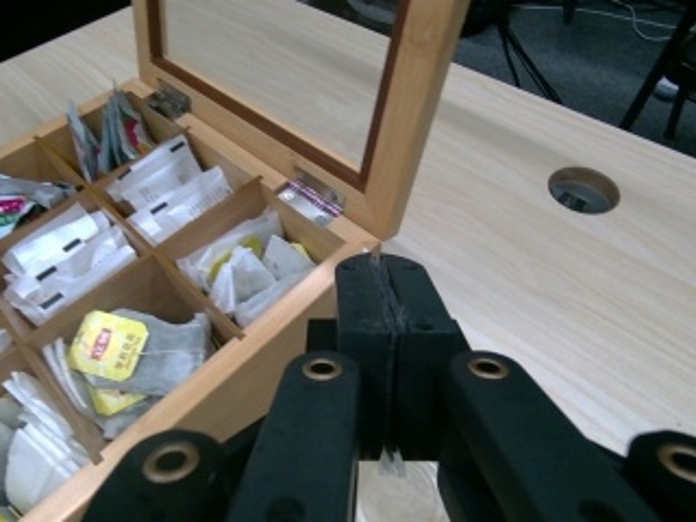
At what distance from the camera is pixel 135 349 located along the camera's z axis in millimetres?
214

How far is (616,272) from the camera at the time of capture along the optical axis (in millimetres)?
306

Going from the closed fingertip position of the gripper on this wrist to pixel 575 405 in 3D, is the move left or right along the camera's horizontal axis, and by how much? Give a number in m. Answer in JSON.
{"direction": "right", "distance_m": 0.115}

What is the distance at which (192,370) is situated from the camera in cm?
21.1

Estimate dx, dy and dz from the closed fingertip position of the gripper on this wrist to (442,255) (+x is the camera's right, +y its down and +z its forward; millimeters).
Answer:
(58, -10, 206)

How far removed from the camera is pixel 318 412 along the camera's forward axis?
62mm

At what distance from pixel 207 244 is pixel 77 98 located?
0.31m

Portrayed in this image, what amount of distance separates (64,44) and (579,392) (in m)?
0.60

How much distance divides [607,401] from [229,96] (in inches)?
10.76

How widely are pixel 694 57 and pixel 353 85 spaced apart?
2.951ft

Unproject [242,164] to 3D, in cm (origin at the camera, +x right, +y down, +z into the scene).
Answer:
(-6.0, -5.5, 26.8)

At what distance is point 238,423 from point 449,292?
0.495ft

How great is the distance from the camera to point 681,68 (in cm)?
85.3

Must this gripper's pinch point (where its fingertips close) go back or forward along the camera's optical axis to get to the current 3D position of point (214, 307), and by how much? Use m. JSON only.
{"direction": "forward", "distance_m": 0.097}

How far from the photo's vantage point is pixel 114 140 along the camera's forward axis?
0.924 ft

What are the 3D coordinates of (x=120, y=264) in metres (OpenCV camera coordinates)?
(-0.113, 0.002, 0.231)

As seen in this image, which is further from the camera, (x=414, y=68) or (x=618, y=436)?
(x=618, y=436)

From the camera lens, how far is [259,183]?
0.854 ft

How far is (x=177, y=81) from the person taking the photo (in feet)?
0.99

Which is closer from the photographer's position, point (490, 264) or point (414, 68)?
point (414, 68)

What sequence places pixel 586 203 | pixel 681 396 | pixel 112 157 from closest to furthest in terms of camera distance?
pixel 681 396
pixel 112 157
pixel 586 203

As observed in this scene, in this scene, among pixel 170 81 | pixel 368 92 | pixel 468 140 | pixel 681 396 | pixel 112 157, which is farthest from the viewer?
pixel 468 140

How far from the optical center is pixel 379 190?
223 mm

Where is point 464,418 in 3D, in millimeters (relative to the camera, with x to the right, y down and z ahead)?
(16, 22, 65)

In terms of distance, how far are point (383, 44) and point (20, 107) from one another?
40.8 centimetres

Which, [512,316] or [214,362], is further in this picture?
[512,316]

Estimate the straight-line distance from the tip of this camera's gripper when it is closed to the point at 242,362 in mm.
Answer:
101
